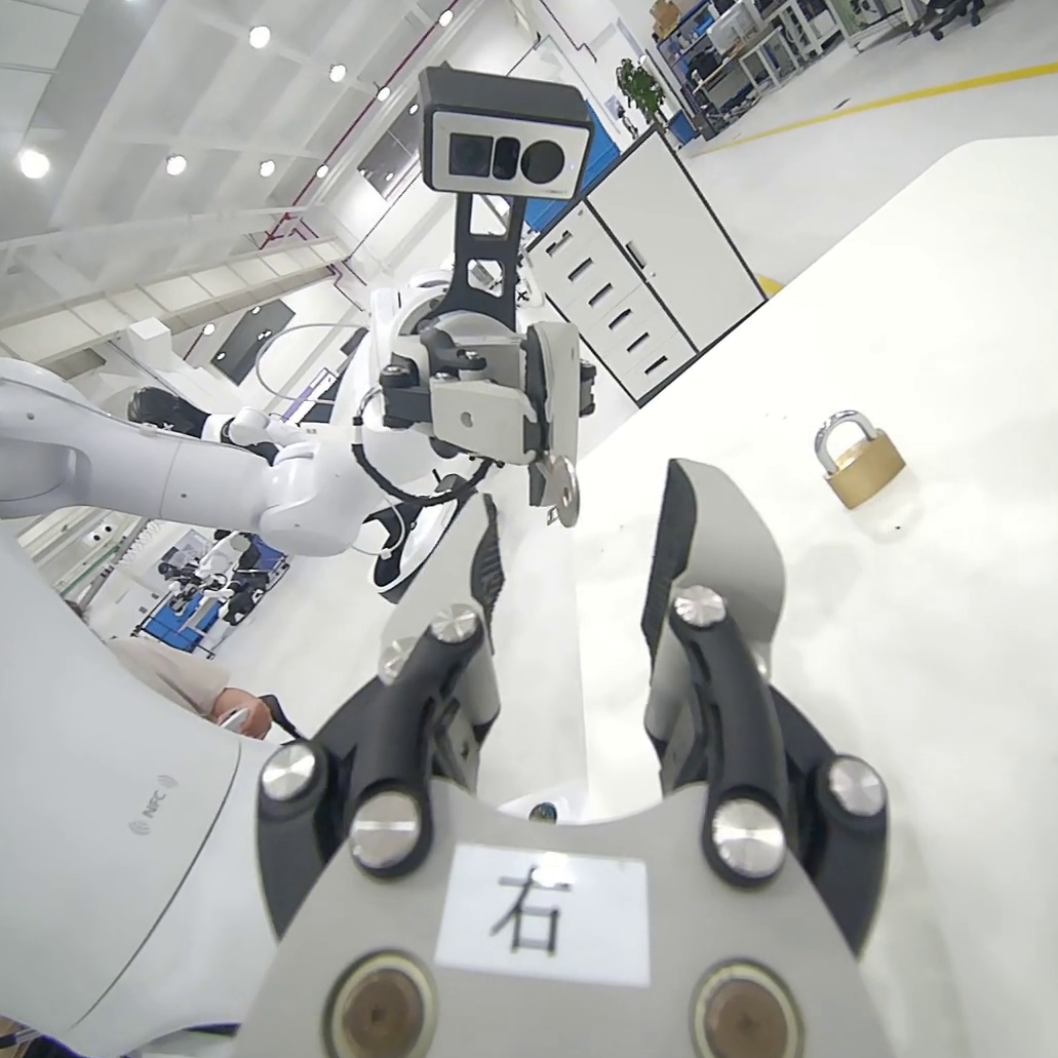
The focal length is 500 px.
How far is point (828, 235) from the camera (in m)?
2.188
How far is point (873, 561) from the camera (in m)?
0.280
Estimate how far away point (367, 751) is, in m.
0.066
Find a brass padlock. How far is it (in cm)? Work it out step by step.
Position in the image: (872, 461)
Edge pixels: (826, 476), (883, 432)
Span in pixels = sqrt((883 - 826)**2 + (476 - 432)**2) = 72 px
Actual span ~ 4.2 cm
Distance from the camera = focal length * actual span / span in pixels = 500 * 4.2 / 72 = 29.2 cm
